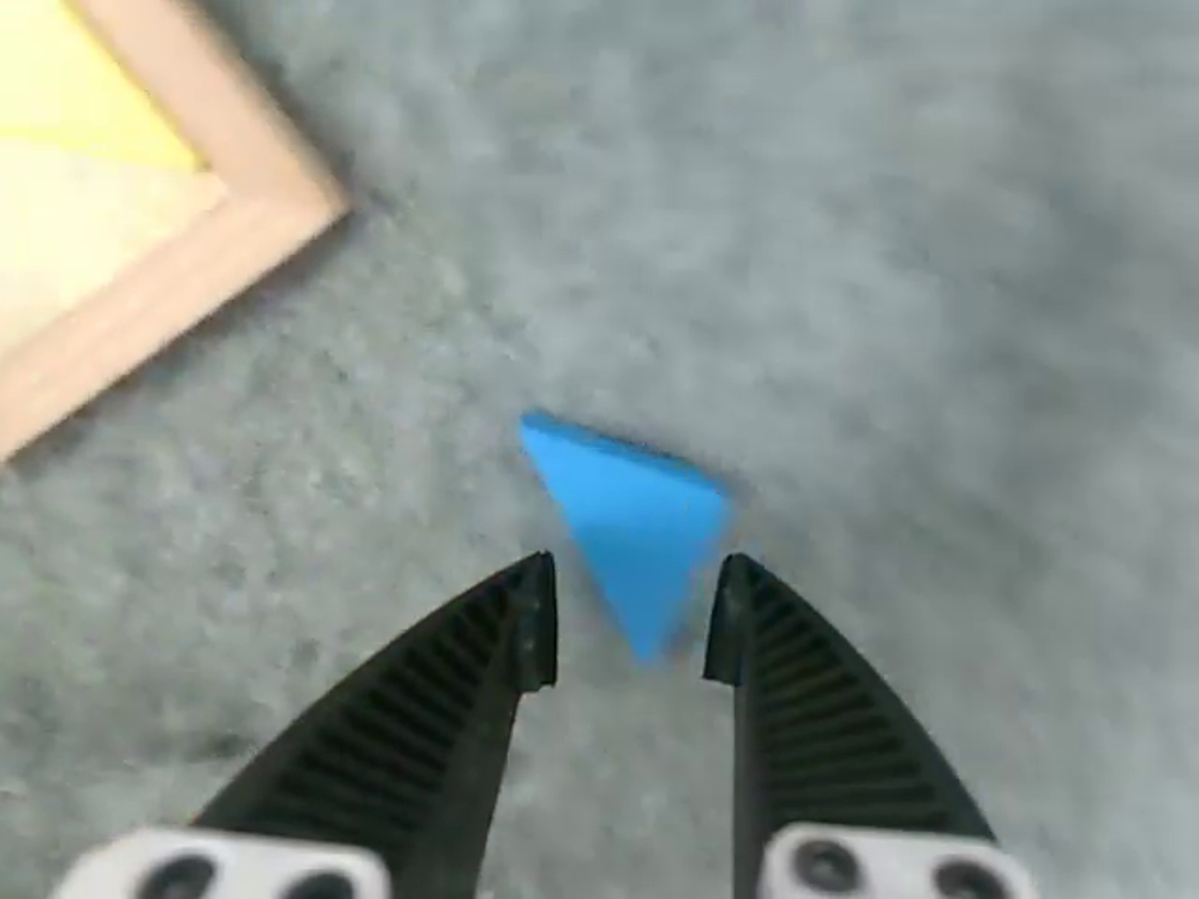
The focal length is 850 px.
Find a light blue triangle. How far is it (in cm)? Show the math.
Pixel: (634, 519)
Opposite edges: (575, 543), (707, 472)
Span in the image = √((707 - 575)² + (543 - 472)²) = 150 px
Actual span ≈ 2.5 cm
Depth = focal length · actual span / span in the image = 850 · 2.5 / 150 = 14.2 cm
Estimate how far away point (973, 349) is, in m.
0.142
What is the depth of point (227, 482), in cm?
13.5
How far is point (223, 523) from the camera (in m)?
0.137
